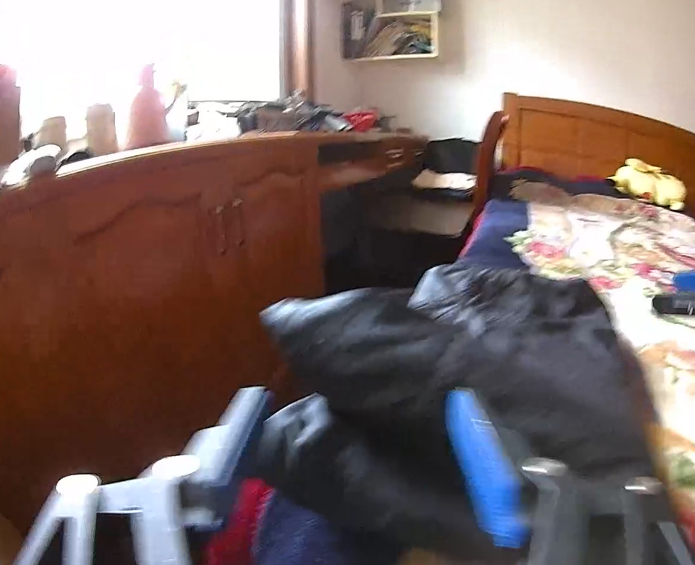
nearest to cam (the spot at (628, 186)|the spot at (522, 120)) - The spot at (628, 186).
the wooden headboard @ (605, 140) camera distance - 1.44 m.
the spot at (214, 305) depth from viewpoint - 0.72 m.
